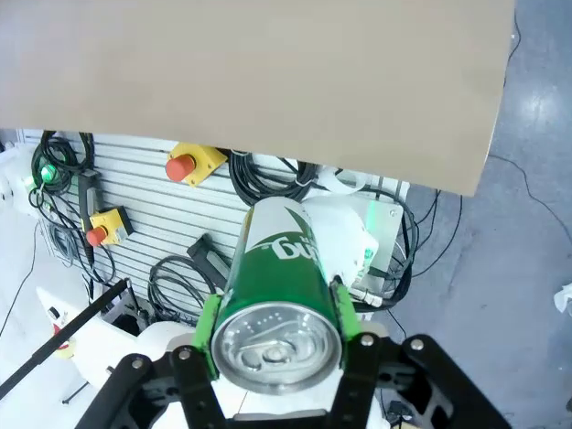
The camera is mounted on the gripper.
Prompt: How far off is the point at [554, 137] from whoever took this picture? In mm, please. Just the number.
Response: 960

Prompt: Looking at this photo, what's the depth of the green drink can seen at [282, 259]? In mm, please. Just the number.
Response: 154

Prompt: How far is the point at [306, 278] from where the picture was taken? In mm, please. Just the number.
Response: 141

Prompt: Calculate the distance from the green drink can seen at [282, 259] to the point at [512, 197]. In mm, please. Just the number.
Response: 1341

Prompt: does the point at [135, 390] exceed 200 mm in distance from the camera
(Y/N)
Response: N

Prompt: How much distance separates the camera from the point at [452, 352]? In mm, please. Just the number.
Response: 1542

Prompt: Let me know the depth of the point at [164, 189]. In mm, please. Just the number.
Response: 642

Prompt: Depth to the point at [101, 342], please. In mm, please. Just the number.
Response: 862

